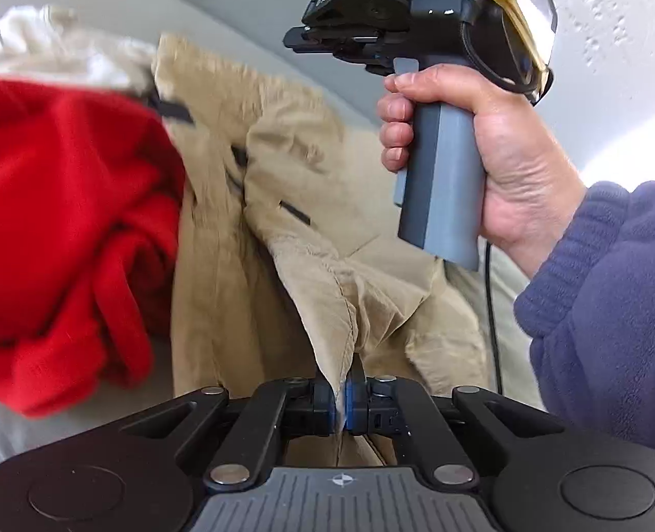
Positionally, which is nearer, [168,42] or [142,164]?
[142,164]

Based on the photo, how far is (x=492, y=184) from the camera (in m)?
0.17

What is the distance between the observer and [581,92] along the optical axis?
674mm

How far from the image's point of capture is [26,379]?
83 millimetres

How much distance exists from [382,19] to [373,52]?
0.03 m

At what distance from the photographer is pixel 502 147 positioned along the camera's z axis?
0.16 meters

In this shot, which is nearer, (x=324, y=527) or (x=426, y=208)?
(x=324, y=527)

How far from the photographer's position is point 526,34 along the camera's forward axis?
0.15 meters

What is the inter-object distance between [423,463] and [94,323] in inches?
3.96

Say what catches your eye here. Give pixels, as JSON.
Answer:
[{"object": "tan trousers", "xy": [288, 218]}]

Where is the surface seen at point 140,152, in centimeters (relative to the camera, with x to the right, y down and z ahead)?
(-7.6, -4.6, 13.7)

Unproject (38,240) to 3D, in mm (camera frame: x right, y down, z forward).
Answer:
(-84, -8, 87)

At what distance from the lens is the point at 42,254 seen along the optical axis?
8.8 centimetres

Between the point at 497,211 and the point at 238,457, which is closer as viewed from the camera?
the point at 238,457

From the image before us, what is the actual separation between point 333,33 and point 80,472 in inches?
9.06

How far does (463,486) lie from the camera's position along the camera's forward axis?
0.05 m

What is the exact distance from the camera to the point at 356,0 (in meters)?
0.16

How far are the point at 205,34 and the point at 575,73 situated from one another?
2.509 feet
